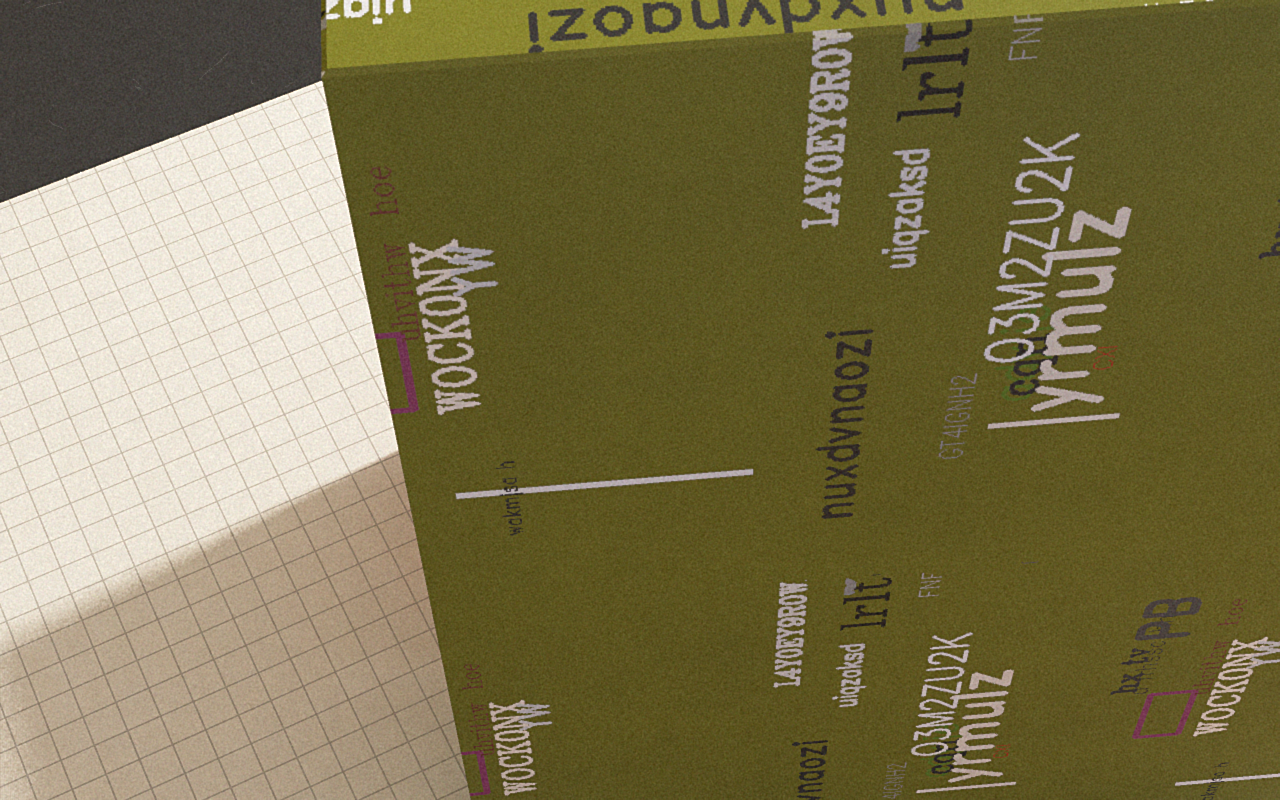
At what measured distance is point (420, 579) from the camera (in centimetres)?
56.4

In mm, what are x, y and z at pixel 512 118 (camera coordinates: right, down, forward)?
(-17, -37, 295)

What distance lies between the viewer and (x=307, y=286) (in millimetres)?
616

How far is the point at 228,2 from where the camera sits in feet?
5.440

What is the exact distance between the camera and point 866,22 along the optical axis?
288 mm

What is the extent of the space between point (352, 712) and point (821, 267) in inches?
10.04

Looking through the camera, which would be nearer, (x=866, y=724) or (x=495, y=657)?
(x=495, y=657)

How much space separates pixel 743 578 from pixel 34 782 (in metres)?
0.218

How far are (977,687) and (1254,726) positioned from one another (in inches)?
2.69

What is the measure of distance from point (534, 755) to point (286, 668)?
4.53 inches

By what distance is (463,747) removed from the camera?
45.1 centimetres

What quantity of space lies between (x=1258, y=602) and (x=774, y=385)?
12.8 cm

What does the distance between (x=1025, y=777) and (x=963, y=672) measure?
0.185 feet

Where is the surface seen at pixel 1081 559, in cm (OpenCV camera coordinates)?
(7.9, 2.9, 40.7)

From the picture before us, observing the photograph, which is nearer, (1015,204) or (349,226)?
(1015,204)

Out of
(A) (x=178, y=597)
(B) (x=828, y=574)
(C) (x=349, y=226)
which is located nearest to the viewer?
(B) (x=828, y=574)

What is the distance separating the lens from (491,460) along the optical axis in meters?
0.363

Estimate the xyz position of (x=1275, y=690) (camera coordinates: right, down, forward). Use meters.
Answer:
(0.129, 0.059, 0.460)

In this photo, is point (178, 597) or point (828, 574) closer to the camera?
point (828, 574)

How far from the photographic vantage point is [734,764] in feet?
1.537

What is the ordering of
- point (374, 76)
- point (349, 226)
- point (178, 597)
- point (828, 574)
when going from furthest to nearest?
point (349, 226) → point (178, 597) → point (828, 574) → point (374, 76)

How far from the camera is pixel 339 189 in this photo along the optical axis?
2.080ft

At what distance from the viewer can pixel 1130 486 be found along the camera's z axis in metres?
0.387
